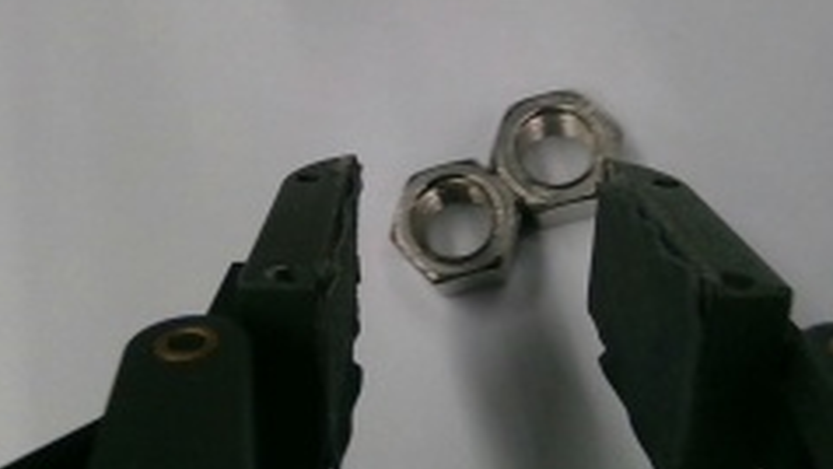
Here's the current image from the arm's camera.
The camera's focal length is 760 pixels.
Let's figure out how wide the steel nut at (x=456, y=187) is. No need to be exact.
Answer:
22 mm
